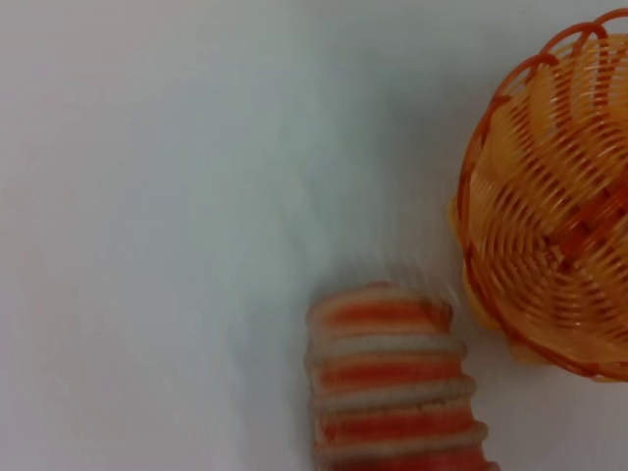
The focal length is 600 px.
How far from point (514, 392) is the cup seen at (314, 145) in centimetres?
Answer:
This photo doesn't show any cup.
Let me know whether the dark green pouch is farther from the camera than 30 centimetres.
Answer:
No dark green pouch in view, so I can't say.
